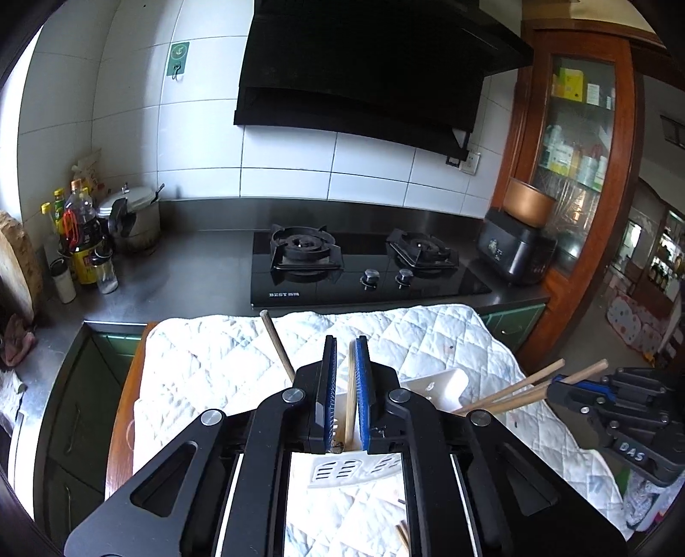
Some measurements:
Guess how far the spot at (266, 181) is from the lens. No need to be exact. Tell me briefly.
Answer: Depth: 869mm.
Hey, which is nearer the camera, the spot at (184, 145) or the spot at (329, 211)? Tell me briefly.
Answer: The spot at (184, 145), by the look of it.
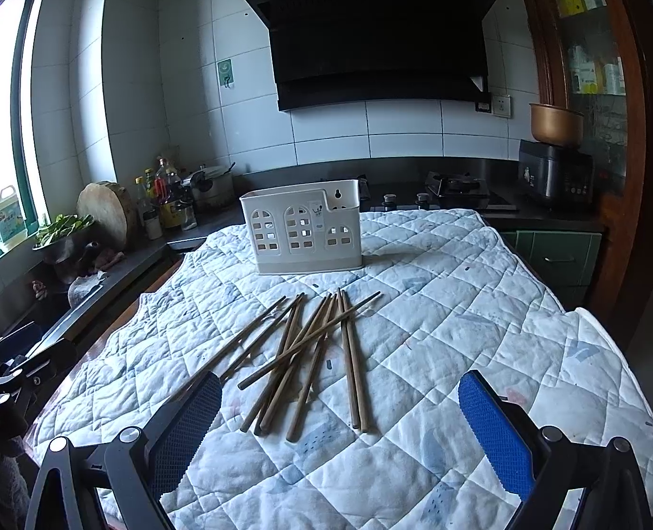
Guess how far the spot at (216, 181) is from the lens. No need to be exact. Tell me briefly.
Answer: Depth: 1142mm.
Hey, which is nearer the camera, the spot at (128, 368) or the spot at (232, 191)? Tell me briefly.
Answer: The spot at (128, 368), by the look of it.
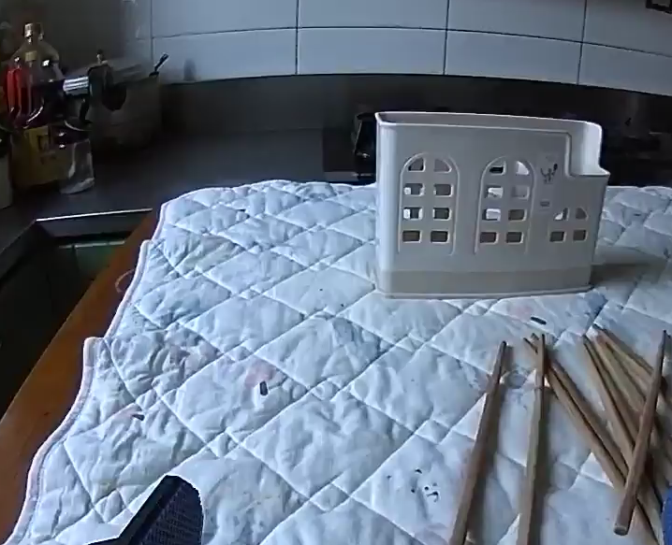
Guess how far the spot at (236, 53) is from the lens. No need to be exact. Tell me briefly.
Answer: Depth: 1202mm.
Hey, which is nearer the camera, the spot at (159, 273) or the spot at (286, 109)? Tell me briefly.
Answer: The spot at (159, 273), by the look of it.
